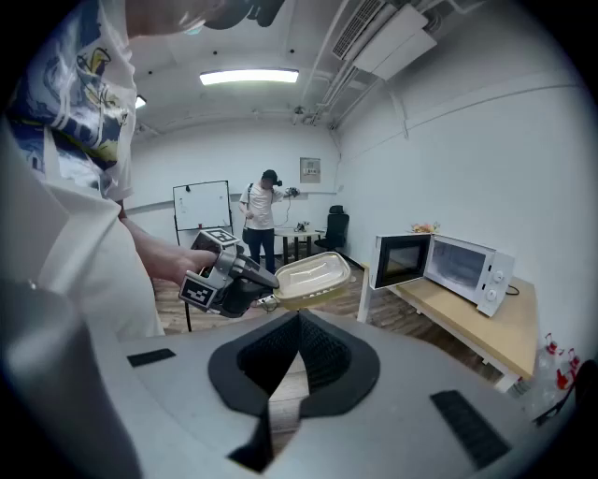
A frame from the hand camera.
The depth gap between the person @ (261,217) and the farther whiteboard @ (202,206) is 55cm.
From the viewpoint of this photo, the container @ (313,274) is 32cm away.
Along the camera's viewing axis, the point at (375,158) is 187cm out.
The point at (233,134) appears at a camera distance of 233cm.
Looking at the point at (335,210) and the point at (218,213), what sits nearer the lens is the point at (218,213).
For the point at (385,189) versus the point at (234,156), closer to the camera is the point at (385,189).
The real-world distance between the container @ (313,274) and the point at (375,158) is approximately 234cm.
